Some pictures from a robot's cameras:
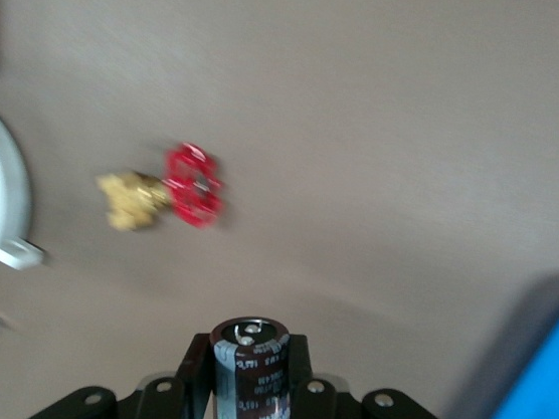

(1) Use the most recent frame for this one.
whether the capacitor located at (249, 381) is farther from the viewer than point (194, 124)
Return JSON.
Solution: {"value": false}
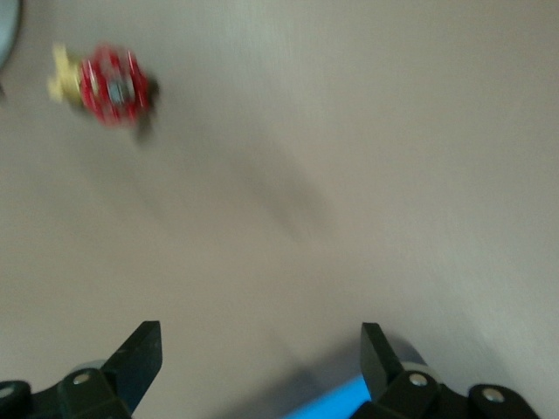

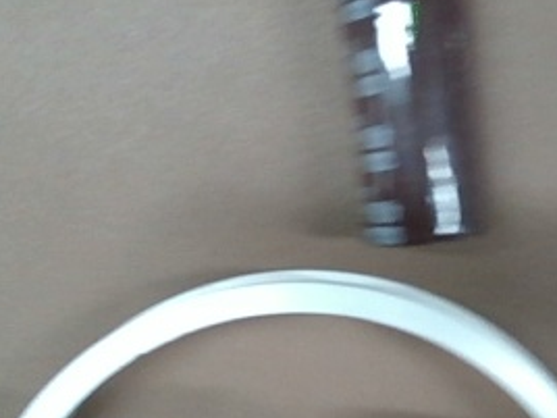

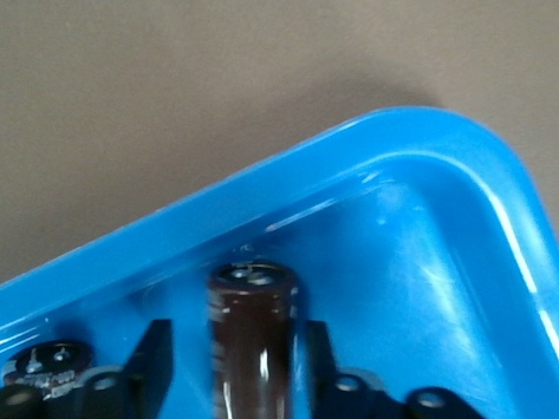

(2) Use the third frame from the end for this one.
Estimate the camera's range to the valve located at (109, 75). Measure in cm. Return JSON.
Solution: {"value_cm": 22.5}
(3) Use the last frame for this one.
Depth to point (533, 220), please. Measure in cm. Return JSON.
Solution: {"value_cm": 12.3}
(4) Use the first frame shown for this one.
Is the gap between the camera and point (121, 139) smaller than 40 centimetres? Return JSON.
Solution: {"value": true}
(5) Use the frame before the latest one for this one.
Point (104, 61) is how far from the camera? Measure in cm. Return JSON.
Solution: {"value_cm": 20.6}
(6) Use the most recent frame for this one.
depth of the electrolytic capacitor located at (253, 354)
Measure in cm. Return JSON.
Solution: {"value_cm": 13.3}
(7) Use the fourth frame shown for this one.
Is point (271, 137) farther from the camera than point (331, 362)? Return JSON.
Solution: {"value": true}
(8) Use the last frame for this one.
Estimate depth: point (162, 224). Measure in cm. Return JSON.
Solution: {"value_cm": 13.0}
